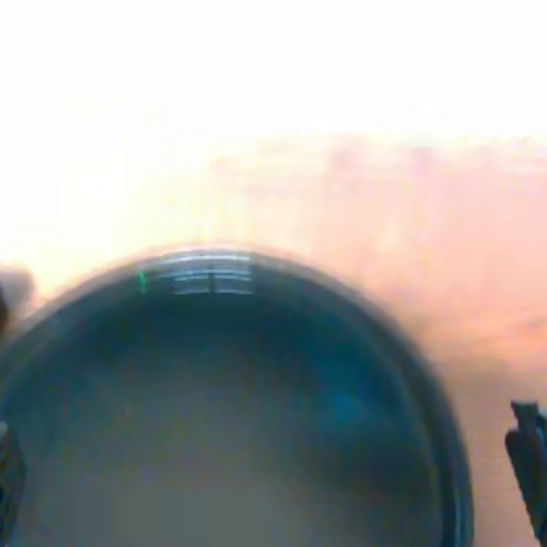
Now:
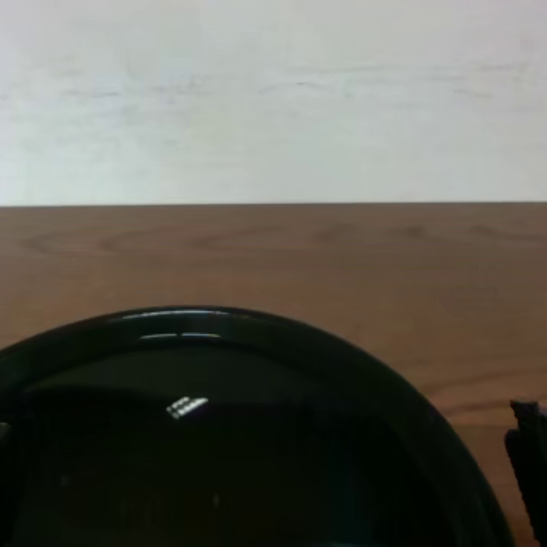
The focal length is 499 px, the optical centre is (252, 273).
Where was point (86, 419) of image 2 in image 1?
[135, 358]
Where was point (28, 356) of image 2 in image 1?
[78, 302]
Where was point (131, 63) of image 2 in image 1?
out of view
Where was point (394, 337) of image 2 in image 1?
[394, 276]
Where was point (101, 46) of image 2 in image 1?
out of view
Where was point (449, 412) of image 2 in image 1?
[435, 350]
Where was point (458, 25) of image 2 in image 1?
out of view
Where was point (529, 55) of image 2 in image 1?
out of view
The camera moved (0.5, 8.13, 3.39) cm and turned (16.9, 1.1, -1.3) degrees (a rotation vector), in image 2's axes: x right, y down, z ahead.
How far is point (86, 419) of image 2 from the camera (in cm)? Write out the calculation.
Match in image 1: (135, 358)
Lens distortion: small
With the camera's turn undone = (135, 358) rotated by (-16.9, -1.1, 1.3) degrees = (108, 520)
Parallax in y = 520 - 419 = 101 px
Pixels from centre = 520 - 273 = 247 px
Depth = (focal length * move down - pixels from centre * move ahead) / parallax = (499 * 8.13 - 247 * 3.39) / 101 = (4056.87 - 837.33) / 101 = 3219.54 / 101 = 31.9 cm
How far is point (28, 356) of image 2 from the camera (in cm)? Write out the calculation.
Match in image 1: (78, 302)
Lens distortion: small
With the camera's turn undone = (78, 302) rotated by (-16.9, -1.1, 1.3) degrees = (53, 453)
Parallax in y = 453 - 356 = 97 px
Pixels from centre = 453 - 273 = 180 px
Depth = (focal length * move down - pixels from centre * move ahead) / parallax = (499 * 8.13 - 180 * 3.39) / 97 = (4056.87 - 610.2) / 97 = 3446.67 / 97 = 35.5 cm
